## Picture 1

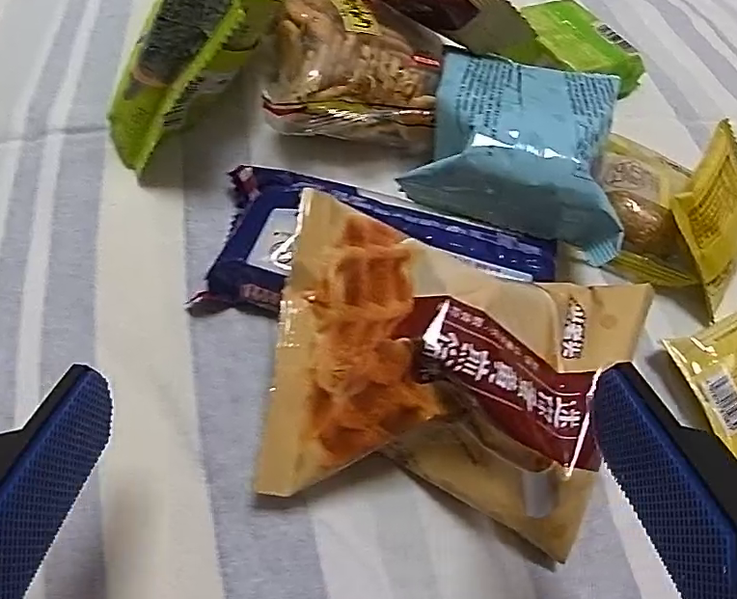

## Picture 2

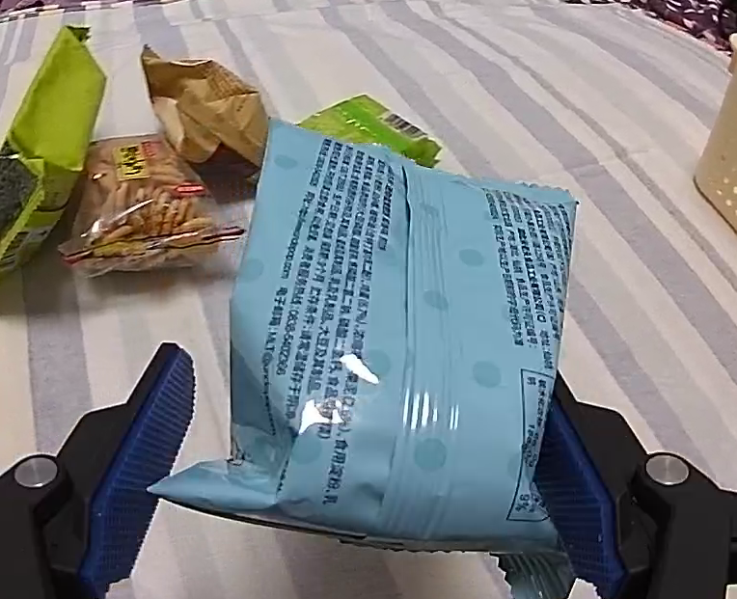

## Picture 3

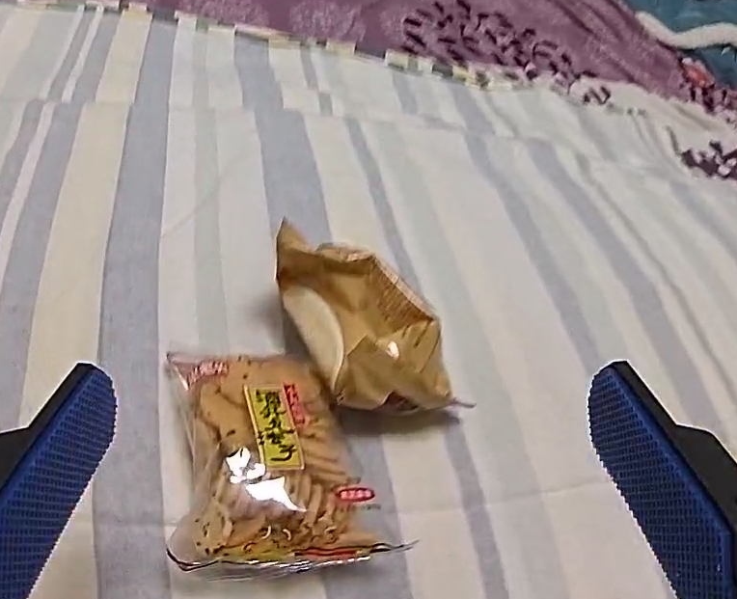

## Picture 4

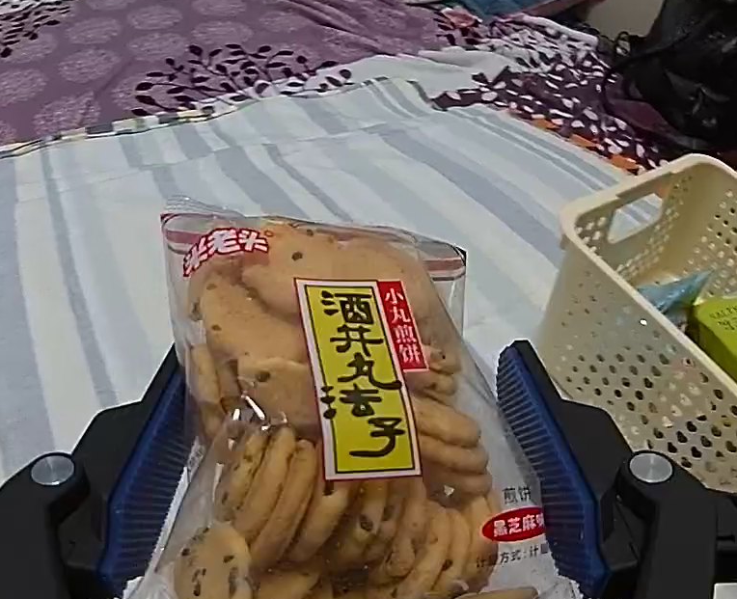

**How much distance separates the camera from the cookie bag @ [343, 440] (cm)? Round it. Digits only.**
9

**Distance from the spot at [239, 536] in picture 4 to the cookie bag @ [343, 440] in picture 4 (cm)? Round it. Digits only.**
2

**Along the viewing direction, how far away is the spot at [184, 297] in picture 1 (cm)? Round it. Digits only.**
19

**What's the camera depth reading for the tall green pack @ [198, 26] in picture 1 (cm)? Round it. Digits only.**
17

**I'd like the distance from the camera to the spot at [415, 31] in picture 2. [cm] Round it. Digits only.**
47

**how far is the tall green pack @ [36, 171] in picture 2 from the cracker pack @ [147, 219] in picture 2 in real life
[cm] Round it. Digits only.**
5

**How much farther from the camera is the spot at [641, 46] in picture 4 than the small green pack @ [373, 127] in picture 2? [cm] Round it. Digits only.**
64

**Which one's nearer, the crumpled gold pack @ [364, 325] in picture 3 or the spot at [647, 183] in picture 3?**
crumpled gold pack @ [364, 325] in picture 3

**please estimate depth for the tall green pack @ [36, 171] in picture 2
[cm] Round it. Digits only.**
21

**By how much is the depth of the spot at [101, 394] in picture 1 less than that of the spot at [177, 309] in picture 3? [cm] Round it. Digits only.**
15

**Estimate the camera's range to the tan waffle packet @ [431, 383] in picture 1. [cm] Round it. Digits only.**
14

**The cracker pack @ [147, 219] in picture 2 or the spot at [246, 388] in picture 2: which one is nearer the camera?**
spot at [246, 388] in picture 2

